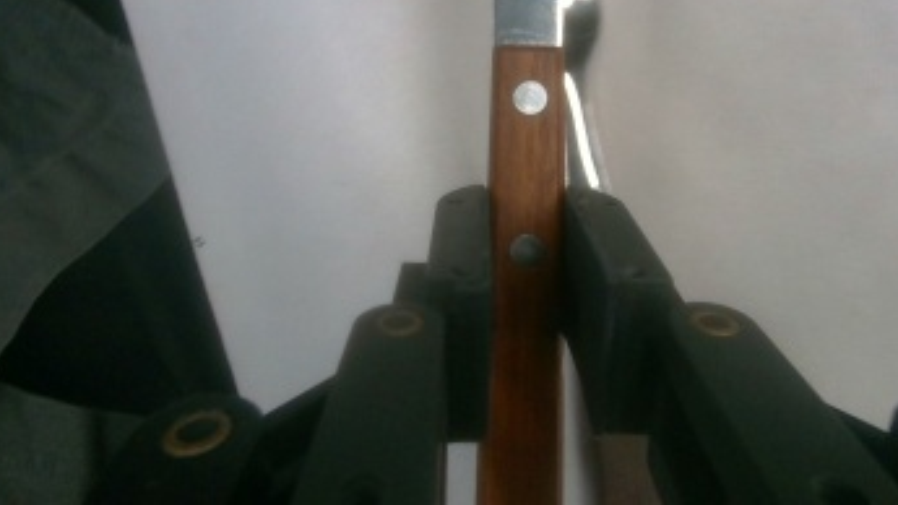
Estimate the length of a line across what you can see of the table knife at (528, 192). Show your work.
Physical size: about 1.1 cm
Edges: (490, 192), (563, 193)
Size in the image = sqrt((563 - 490)^2 + (193 - 192)^2) = 73 px
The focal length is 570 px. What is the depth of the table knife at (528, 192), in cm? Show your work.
Depth = focal length * physical size / size in the image = 570 * 1.1 / 73 = 8.6 cm
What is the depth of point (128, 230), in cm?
19.7
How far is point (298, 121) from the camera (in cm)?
16.1
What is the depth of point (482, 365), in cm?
7.1
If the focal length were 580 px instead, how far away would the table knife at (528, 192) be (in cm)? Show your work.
Depth = focal length * physical size / size in the image = 580 * 1.1 / 73 = 8.7 cm
